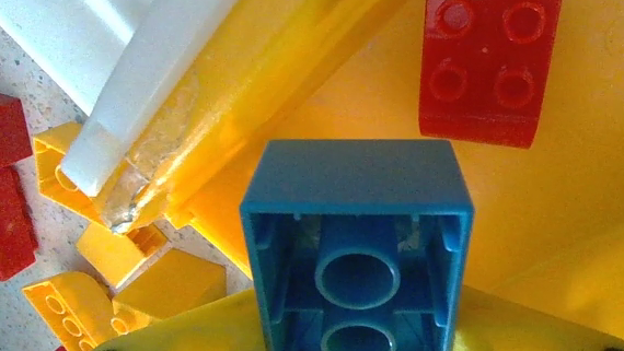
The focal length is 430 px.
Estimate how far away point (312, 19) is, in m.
0.073
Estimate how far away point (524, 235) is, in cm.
14.5
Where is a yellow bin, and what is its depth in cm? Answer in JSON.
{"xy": [613, 152], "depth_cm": 12.5}
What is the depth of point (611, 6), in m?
0.112
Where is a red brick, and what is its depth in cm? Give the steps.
Pixel: (488, 62)
Edge pixels: (423, 53), (549, 68)
Size in pixels = sqrt((549 - 423)^2 + (68 - 53)^2) = 127 px
Physical size ≈ 3.1 cm
Depth = focal length * physical size / size in pixels = 430 * 3.1 / 127 = 10.5 cm
